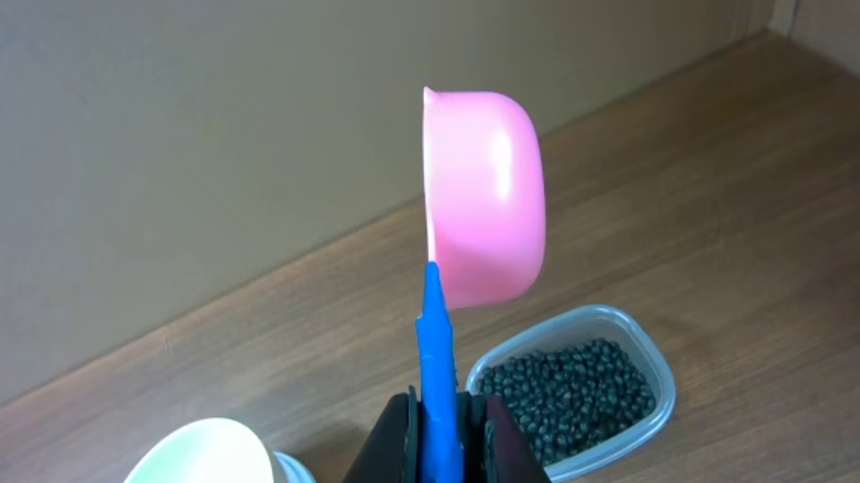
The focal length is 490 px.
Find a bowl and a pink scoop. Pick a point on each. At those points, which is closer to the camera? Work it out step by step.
Bowl: at (593, 322), depth: about 43.3 cm
Pink scoop: at (480, 149), depth: about 13.4 cm
Comparison: 13.4 < 43.3
Closer to the camera: pink scoop
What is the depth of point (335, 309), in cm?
61.2
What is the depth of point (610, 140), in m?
0.64
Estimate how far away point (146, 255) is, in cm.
60.5
